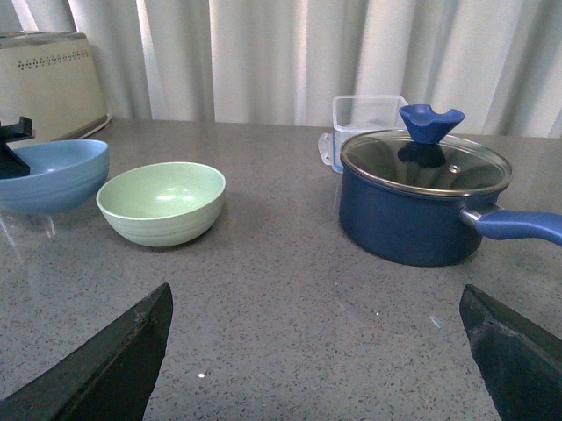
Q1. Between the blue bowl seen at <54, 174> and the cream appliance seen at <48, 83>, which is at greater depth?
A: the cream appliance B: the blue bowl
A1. A

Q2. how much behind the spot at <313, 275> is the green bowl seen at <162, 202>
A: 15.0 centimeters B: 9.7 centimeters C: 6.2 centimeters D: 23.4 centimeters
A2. B

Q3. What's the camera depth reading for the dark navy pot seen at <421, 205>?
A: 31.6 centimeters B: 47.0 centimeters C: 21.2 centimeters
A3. A

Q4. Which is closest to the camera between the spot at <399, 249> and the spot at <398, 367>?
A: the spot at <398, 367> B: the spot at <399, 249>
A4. A

